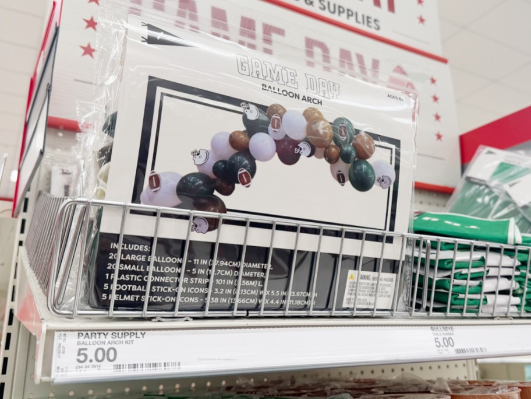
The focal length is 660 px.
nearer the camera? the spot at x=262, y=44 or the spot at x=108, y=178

The spot at x=108, y=178

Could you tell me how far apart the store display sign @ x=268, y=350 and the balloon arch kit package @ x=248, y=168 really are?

14.7 cm

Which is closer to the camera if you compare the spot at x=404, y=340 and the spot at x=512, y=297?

The spot at x=404, y=340

